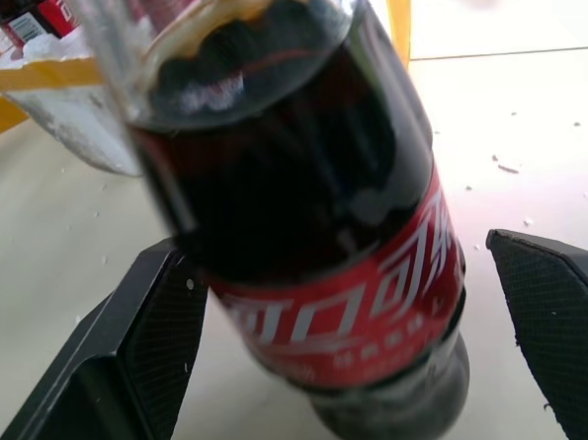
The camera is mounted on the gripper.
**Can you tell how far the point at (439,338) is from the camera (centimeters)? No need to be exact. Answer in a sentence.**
The range from the camera to the point at (439,338) is 8 cm.

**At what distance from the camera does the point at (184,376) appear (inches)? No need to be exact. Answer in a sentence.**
The estimated depth of the point at (184,376) from the camera is 3 in.

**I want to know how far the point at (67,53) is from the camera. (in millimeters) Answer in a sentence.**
The camera sees the point at (67,53) at a depth of 237 mm.

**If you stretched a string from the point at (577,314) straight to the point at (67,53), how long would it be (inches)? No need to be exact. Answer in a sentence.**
In the real scene, the point at (577,314) and the point at (67,53) are separated by 11 in, point to point.

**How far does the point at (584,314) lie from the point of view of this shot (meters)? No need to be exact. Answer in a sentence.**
In camera coordinates, the point at (584,314) has a depth of 0.06 m.

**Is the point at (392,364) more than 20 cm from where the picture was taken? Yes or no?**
No.

